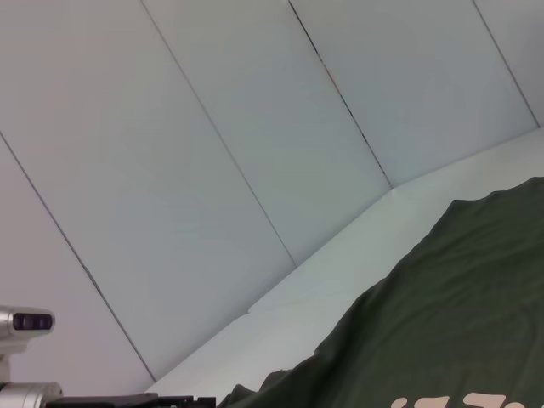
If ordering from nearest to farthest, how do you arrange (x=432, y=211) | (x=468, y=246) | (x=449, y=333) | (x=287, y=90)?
(x=449, y=333) < (x=468, y=246) < (x=432, y=211) < (x=287, y=90)

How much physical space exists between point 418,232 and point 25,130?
68.6 cm

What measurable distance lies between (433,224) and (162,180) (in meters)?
0.510

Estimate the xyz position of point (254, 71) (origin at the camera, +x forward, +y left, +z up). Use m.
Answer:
(1.201, 0.052, 0.313)

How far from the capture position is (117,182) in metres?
0.953

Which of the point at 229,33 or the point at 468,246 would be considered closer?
the point at 468,246

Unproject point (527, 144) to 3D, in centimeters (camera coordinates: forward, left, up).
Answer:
(97.5, -46.9, 11.7)

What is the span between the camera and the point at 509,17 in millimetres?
985

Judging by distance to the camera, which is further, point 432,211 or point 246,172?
point 246,172

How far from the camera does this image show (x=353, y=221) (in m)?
1.227

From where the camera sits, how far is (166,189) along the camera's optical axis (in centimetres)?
100.2

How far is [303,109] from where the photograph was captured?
1.251 m

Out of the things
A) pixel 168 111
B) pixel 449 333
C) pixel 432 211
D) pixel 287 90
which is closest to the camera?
pixel 449 333

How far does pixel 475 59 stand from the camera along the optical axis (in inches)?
41.73

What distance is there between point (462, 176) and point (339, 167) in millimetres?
322

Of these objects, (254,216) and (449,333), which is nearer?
(449,333)

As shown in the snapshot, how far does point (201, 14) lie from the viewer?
1.161 metres

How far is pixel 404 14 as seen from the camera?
44.12 inches

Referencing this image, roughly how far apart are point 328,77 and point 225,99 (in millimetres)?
313

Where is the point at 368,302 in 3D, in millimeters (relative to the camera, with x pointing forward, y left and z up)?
(589, -104, -109)

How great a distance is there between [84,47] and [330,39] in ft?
1.907

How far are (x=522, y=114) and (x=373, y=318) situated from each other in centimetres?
69.6

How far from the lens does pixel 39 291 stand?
82.6cm
